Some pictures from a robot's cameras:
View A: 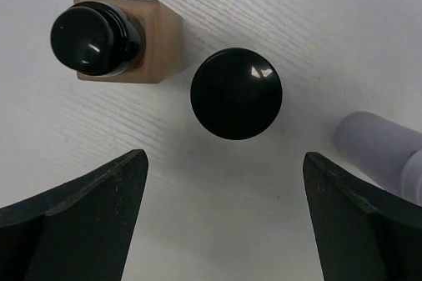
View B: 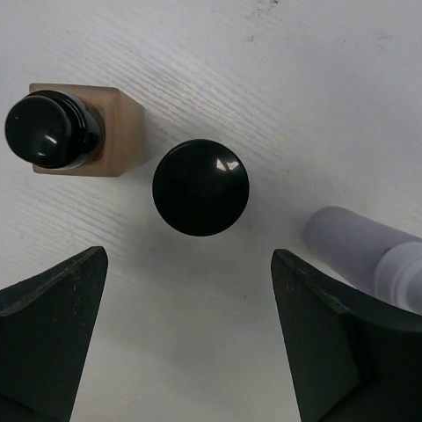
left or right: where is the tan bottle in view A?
left

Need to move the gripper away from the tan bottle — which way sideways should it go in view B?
right

